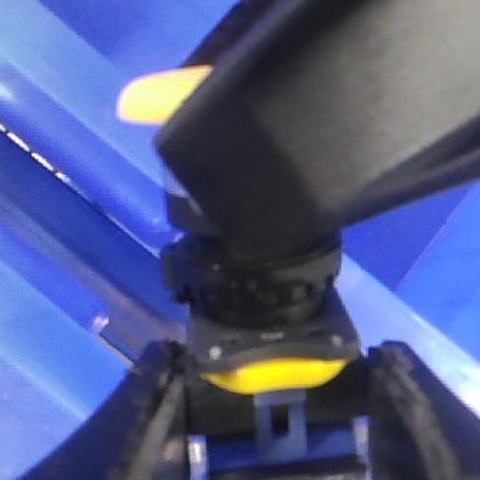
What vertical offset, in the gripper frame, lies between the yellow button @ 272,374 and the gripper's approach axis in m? up by 0.013
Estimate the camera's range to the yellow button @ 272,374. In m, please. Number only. 0.109
